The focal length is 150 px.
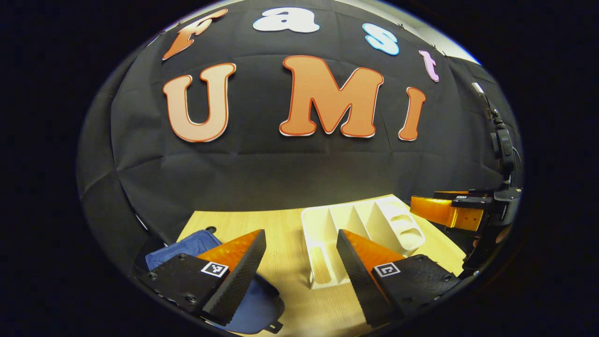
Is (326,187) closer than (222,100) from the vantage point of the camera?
No

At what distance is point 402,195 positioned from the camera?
2.531ft

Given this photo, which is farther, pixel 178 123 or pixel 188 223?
pixel 188 223

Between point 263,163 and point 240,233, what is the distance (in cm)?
36.1

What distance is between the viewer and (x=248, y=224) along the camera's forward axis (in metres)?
0.622

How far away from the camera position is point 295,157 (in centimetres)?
58.4

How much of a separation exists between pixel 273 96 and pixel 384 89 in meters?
0.422

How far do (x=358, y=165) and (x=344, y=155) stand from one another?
9.8 cm

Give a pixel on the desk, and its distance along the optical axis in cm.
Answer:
(285, 234), 57.4 cm

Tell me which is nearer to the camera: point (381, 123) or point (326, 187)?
point (381, 123)

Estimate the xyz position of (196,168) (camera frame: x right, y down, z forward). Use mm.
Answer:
(-445, -14, 549)

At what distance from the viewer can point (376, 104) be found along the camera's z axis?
460 mm

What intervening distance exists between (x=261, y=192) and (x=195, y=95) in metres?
0.541

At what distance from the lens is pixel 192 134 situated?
1.507 feet

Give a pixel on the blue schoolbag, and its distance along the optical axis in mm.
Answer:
(187, 245), 335 mm

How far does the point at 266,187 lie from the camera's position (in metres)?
0.638

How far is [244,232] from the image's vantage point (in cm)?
57.4

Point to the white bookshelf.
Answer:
(360,224)

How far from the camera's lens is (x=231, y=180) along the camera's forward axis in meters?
0.602

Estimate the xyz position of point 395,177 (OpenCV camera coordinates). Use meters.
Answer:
(0.515, 0.037, 0.674)
